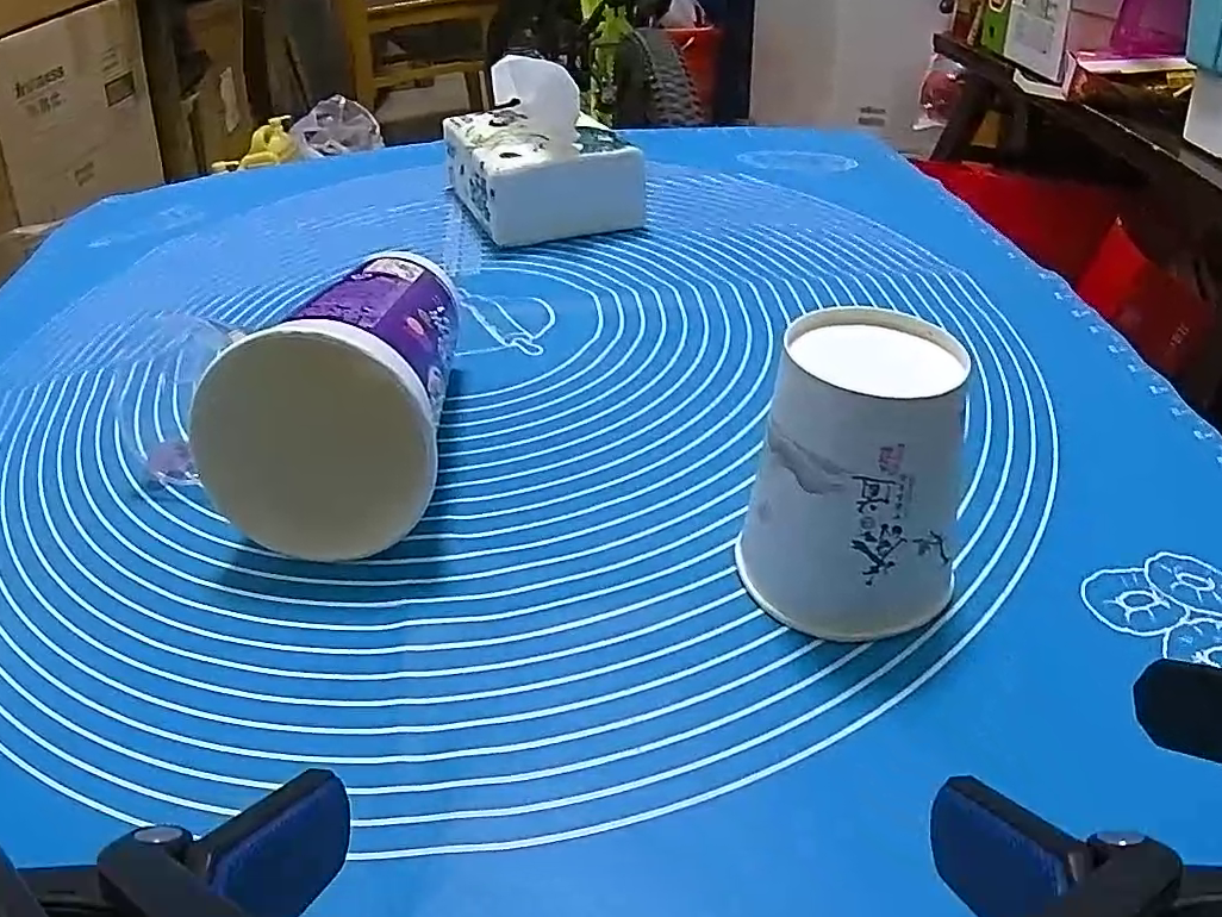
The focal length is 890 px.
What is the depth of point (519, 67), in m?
0.442
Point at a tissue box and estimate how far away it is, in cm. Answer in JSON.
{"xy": [528, 185], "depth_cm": 43.2}
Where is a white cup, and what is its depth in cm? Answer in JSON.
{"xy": [846, 550], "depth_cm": 23.1}
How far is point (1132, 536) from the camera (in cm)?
28.4
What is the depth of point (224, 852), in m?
0.097
